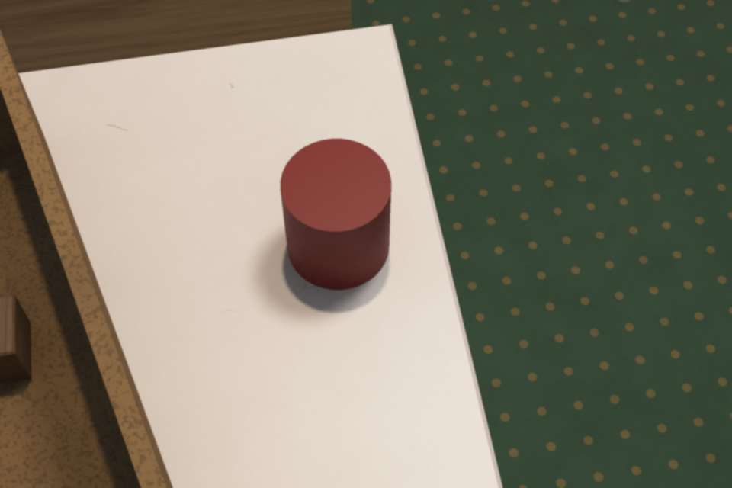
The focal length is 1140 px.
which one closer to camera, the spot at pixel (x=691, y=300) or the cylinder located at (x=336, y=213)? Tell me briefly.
The cylinder located at (x=336, y=213), I think.
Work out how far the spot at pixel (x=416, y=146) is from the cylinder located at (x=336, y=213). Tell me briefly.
Straight line: 3.6 in.
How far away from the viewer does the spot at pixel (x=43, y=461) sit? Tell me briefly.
The camera is 17.7 in from the spot at pixel (x=43, y=461).
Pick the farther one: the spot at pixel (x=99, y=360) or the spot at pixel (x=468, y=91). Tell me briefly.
Looks like the spot at pixel (x=468, y=91).
